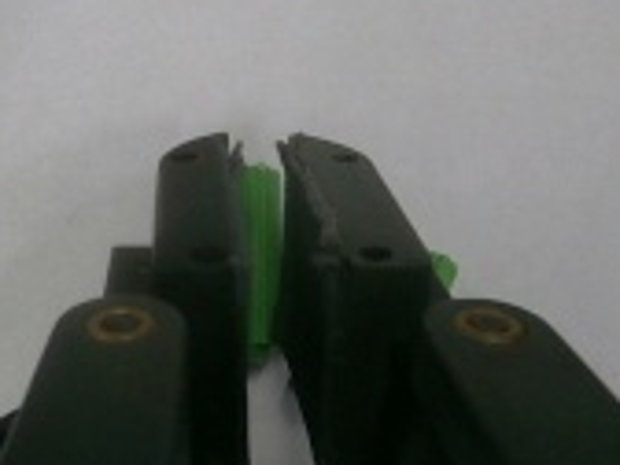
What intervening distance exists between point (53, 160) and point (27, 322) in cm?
2.2

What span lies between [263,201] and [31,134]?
1.30 inches

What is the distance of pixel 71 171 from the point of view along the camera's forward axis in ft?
0.348

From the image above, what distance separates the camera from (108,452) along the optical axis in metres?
0.060

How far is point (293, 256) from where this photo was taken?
0.096 m

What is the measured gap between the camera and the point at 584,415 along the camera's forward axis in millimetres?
67

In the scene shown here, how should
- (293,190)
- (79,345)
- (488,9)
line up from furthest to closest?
1. (488,9)
2. (293,190)
3. (79,345)

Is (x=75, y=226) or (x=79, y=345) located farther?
(x=75, y=226)

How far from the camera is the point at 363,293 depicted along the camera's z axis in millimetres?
81

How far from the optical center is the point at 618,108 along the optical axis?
0.127 meters

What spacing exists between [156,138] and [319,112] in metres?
0.023

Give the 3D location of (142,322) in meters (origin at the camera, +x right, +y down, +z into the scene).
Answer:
(-0.017, 0.009, 0.077)

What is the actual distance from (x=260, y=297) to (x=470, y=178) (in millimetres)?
38

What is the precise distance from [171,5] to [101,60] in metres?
0.013

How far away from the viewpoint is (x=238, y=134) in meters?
0.112

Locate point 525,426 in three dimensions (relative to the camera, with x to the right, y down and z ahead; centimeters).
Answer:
(1.7, 1.5, 6.5)

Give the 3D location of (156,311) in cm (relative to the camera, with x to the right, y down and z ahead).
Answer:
(-1.6, 0.8, 7.9)

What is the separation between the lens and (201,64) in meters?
0.114

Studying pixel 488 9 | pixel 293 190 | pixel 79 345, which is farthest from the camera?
pixel 488 9

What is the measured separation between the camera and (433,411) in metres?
0.076

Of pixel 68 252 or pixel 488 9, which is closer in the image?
pixel 68 252

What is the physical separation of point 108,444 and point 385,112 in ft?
0.236
